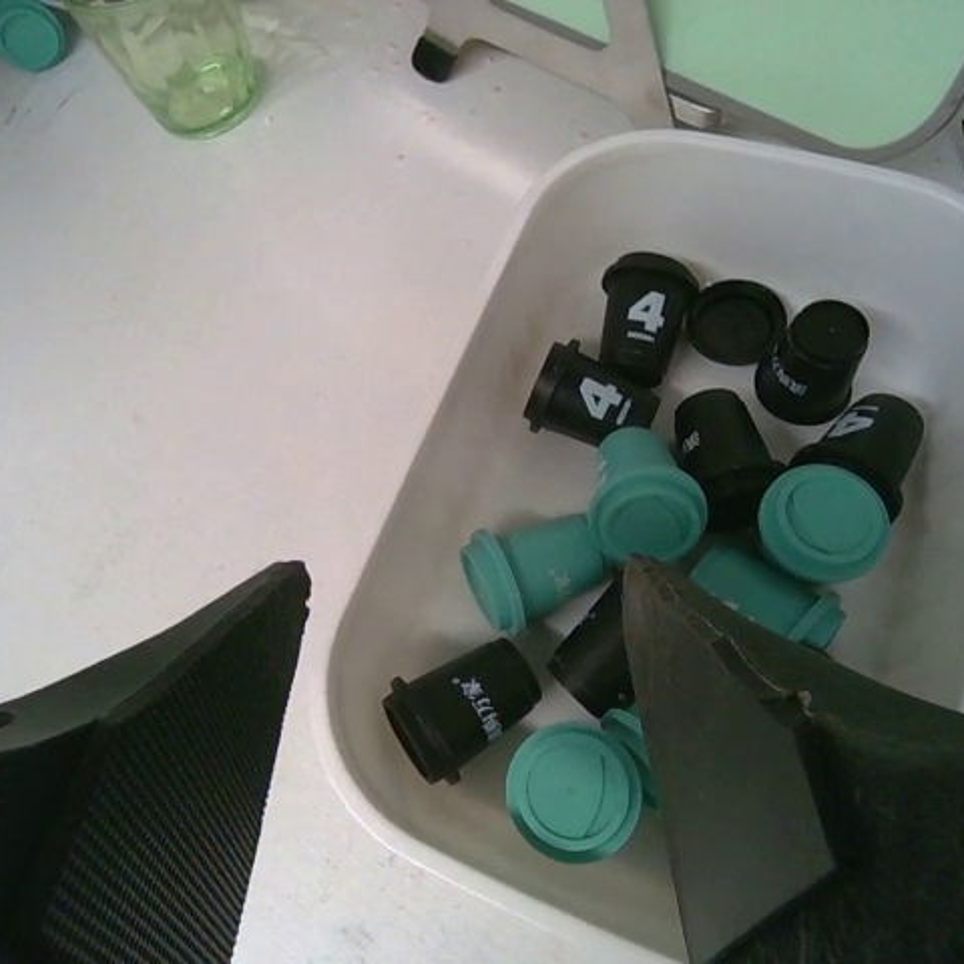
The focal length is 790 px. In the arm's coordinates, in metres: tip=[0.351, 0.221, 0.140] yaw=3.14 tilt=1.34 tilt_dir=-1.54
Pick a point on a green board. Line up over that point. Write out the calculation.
Green board: pixel (862, 75)
Where the gripper would land: (491, 689)
Error right in the image: about 0.132 m
Error up in the image: about 0.184 m
Image right, in the arm's axes = (cos(yaw), sin(yaw)) = (cos(3.14), sin(3.14)) = (-1.000, 0.002)
Image up, in the arm's axes = (-sin(yaw), cos(yaw)) = (-0.002, -1.000)
Move = error right * image right + error up * image up = 0.132 * (-1.000, 0.002) + 0.184 * (-0.002, -1.000) = (-0.132, -0.184) m
New position = tip + move = (0.351, 0.221) + (-0.132, -0.184) = (0.219, 0.037) m
Distance to move = sqrt((-0.132)^2 + (-0.184)^2) = 0.226 m
Already lined up (within 0.02 m)? 0.226 >= 0.02, so no
